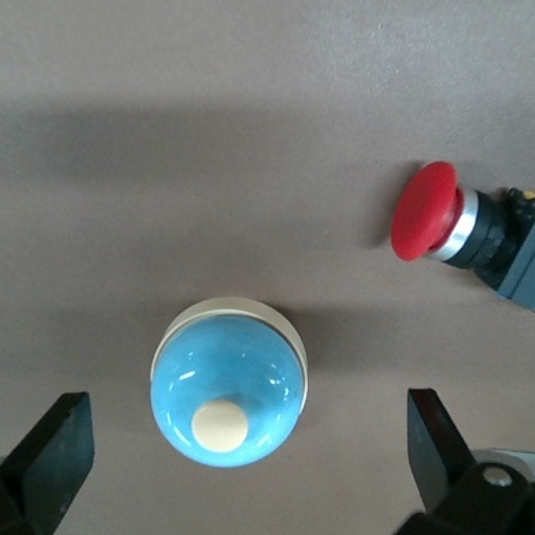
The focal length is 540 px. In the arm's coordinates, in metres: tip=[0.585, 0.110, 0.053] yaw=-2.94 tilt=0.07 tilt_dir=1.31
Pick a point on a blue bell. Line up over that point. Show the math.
Blue bell: pixel (227, 381)
Where the gripper would land: (256, 355)
Gap right in the image ~ -0.010 m
Gap up in the image ~ -0.007 m
Image right, in the arm's axes = (cos(yaw), sin(yaw)) = (cos(-2.94), sin(-2.94)) = (-0.980, -0.200)
Image up, in the arm's axes = (-sin(yaw), cos(yaw)) = (0.200, -0.980)
Move = gap right * image right + gap up * image up = -0.010 * (-0.980, -0.200) + (-0.007) * (0.200, -0.980) = (0.008, 0.009) m
New position = tip + move = (0.585, 0.110) + (0.008, 0.009) = (0.593, 0.119) m
Distance to move = sqrt(0.008**2 + 0.009**2) = 0.012 m
Lined up to begin with (within 0.02 m)? 0.012 < 0.02, so yes
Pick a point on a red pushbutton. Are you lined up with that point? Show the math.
Red pushbutton: pixel (502, 246)
Where the gripper would land: (256, 355)
Gap right in the image ~ 0.088 m
Gap up in the image ~ 0.039 m
Image right, in the arm's axes = (cos(yaw), sin(yaw)) = (cos(-2.94), sin(-2.94)) = (-0.980, -0.200)
Image up, in the arm's axes = (-sin(yaw), cos(yaw)) = (0.200, -0.980)
Move = gap right * image right + gap up * image up = 0.088 * (-0.980, -0.200) + 0.039 * (0.200, -0.980) = (-0.078, -0.056) m
New position = tip + move = (0.585, 0.110) + (-0.078, -0.056) = (0.507, 0.054) m
Distance to move = sqrt((-0.078)**2 + (-0.056)**2) = 0.096 m
Lined up (within 0.02 m)? 0.096 >= 0.02, so no
